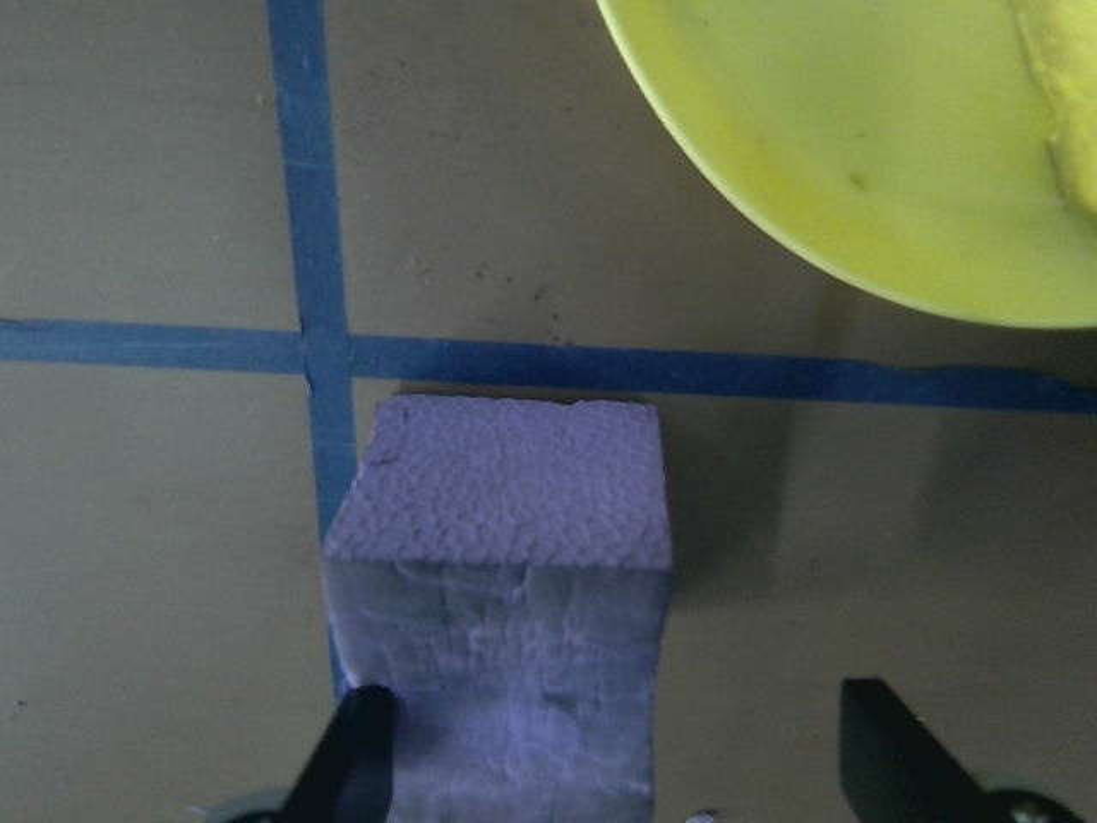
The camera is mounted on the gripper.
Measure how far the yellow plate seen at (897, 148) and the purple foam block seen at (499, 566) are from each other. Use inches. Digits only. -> 4.1
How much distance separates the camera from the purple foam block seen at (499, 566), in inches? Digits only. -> 4.8
